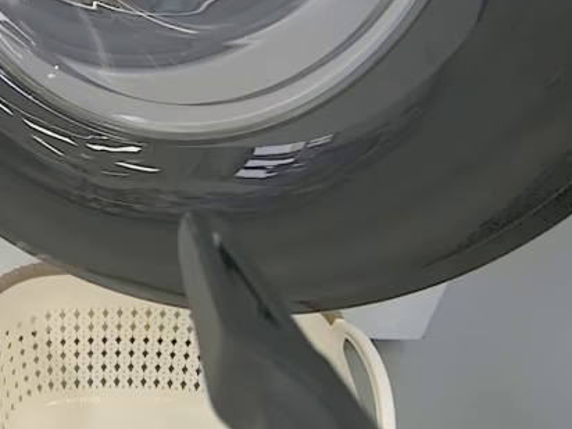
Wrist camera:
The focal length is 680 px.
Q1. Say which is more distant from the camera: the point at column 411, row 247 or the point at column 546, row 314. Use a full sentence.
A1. Of the point at column 411, row 247 and the point at column 546, row 314, the more distant from the viewpoint is the point at column 546, row 314.

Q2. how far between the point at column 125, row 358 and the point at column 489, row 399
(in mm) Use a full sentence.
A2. Going straight from the point at column 125, row 358 to the point at column 489, row 399 covers 315 millimeters.

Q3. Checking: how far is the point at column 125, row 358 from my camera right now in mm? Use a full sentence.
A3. The distance from the camera to the point at column 125, row 358 is 583 millimeters.

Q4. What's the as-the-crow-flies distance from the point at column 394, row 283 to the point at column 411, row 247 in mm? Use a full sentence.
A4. A string stretched from the point at column 394, row 283 to the point at column 411, row 247 would measure 24 millimeters.

